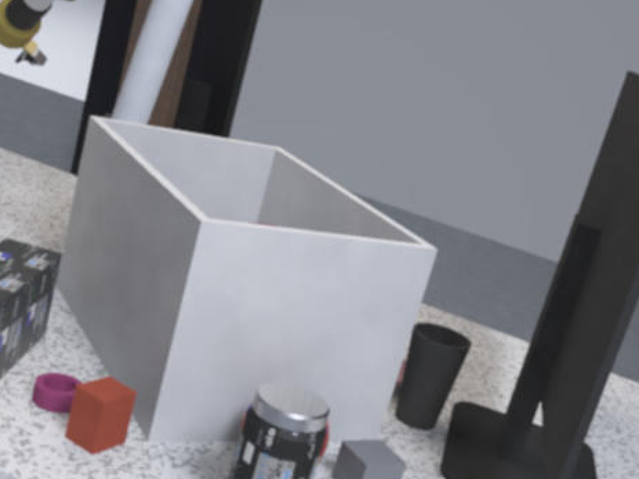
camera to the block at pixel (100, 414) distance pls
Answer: Close to 84.8 cm.
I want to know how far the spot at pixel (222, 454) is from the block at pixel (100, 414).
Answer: I'd say 13.5 cm.
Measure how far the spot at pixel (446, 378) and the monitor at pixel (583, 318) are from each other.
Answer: ~19.6 cm
